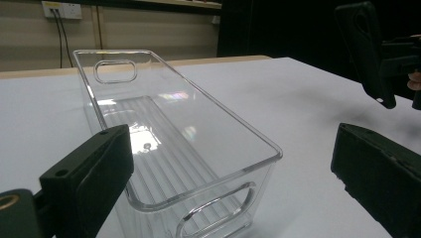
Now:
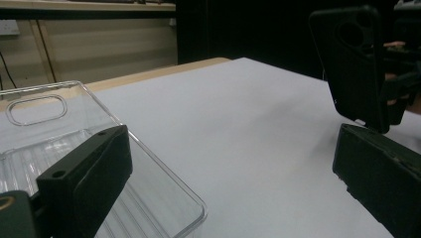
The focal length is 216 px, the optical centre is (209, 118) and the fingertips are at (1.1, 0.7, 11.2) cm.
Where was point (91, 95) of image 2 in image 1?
[164, 63]
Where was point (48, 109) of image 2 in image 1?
[123, 72]
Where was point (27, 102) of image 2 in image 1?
[109, 63]
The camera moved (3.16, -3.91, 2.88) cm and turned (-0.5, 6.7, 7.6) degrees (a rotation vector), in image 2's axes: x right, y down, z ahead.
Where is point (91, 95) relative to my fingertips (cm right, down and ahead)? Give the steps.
Match in image 1: (164, 63)
Lens distortion: small
Without the rotation = (164, 63) rotated by (0.5, -6.7, -7.6) degrees = (129, 67)
Parallax in x = 129 − 91 = 38 px
Pixels from centre = 129 − 209 = -80 px
Depth = (focal length × move right − pixels from centre × move ahead) / parallax = (216 × 3.16 − (-80) × 2.88) / 38 = (682.56 − (-230.4)) / 38 = 912.96 / 38 = 24.0 cm
Right of the camera ≈ -13.3 cm
Down from the camera ≈ -2.6 cm
Offset = (right, down, depth) − fingertips = (-13.3, -2.6, 24.0) − (1.1, 0.7, 11.2) = (-14.4, -3.3, 12.8) cm
Between the fingers? no
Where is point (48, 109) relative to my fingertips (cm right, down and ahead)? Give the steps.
Match in image 1: (123, 72)
Lens distortion: small
Without the rotation = (123, 72) rotated by (0.5, -6.7, -7.6) degrees = (86, 82)
Parallax in x = 86 − 48 = 38 px
Pixels from centre = 86 − 209 = -123 px
Depth = (focal length × move right − pixels from centre × move ahead) / parallax = (216 × 3.16 − (-123) × 2.88) / 38 = (682.56 − (-354.24)) / 38 = 1036.8 / 38 = 27.3 cm
Right of the camera ≈ -20.7 cm
Down from the camera ≈ -1.1 cm
Offset = (right, down, depth) − fingertips = (-20.7, -1.1, 27.3) − (1.1, 0.7, 11.2) = (-21.8, -1.8, 16.1) cm
Between the fingers? no
